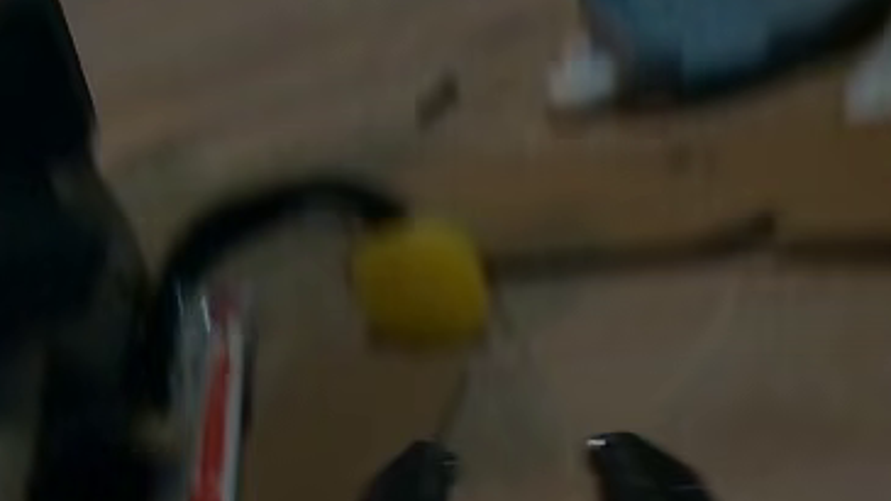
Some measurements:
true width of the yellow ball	30mm.
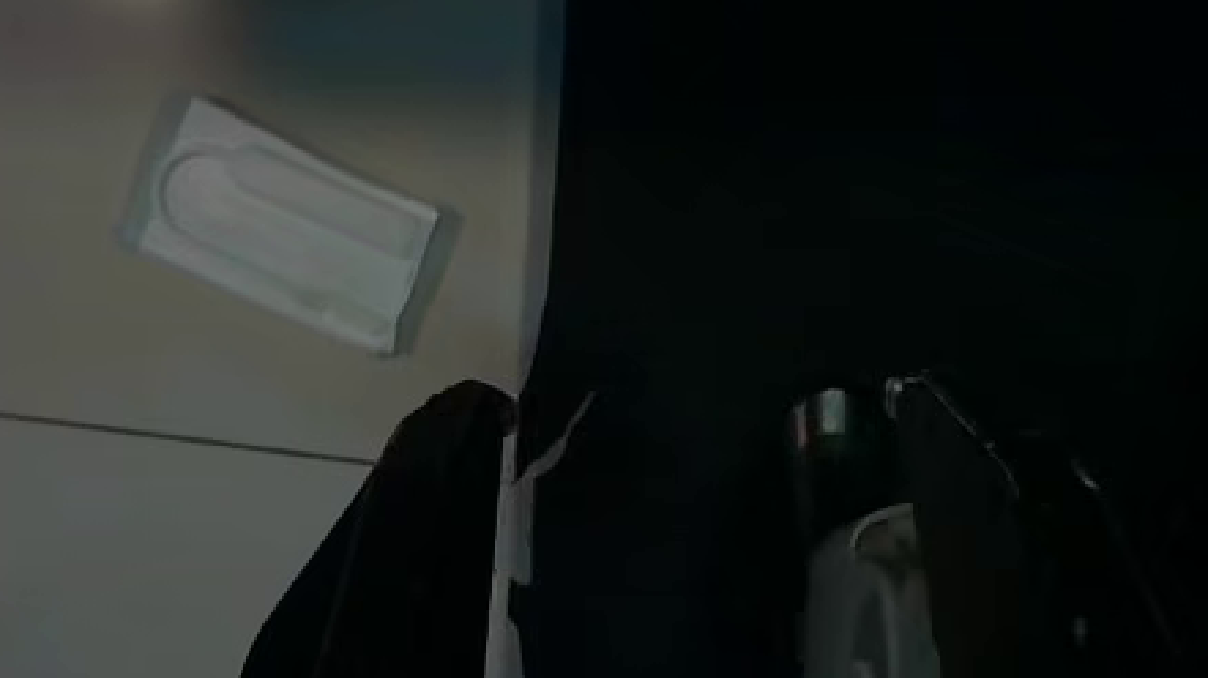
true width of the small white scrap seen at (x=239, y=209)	97mm.
